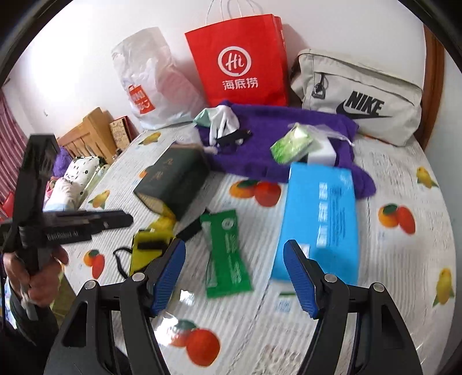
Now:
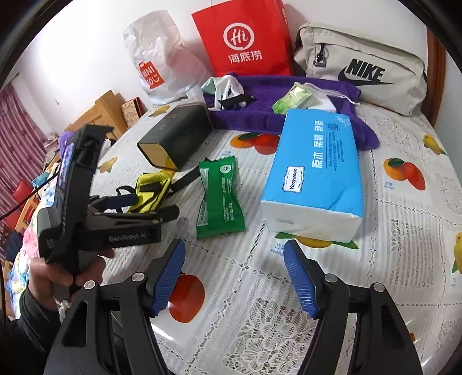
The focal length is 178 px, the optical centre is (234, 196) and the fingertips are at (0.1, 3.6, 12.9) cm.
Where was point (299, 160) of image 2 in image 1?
[305, 236]
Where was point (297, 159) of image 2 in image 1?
[303, 235]
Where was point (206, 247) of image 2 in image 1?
[217, 305]
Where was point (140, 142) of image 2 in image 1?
[137, 190]
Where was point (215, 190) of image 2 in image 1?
[220, 248]
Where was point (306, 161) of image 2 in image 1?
[312, 237]
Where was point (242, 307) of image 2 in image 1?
[253, 353]
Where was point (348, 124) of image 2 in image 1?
[350, 184]
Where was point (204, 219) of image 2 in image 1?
[212, 279]
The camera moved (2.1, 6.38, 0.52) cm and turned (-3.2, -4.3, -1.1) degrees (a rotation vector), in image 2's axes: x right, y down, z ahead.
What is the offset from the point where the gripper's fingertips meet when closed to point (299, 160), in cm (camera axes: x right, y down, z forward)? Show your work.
In image 1: (305, 236)
Lens distortion: too large to triangulate
Depth: about 15.1 cm
Right of the camera: about 5.9 cm
Down from the camera: about -3.2 cm
From the fingertips = (right, down, depth) - fingertips = (5.9, -3.2, 15.1) - (0.1, 3.6, 12.9) = (5.8, -6.8, 2.2) cm
Between the fingers? no
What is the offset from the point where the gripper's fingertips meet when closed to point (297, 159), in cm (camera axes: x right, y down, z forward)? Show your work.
In image 1: (303, 235)
Lens distortion: too large to triangulate
Depth: about 15.2 cm
Right of the camera: about 5.7 cm
Down from the camera: about -3.3 cm
From the fingertips = (right, down, depth) - fingertips = (5.7, -3.3, 15.2) - (0.1, 3.6, 12.9) = (5.6, -6.9, 2.3) cm
Between the fingers? no
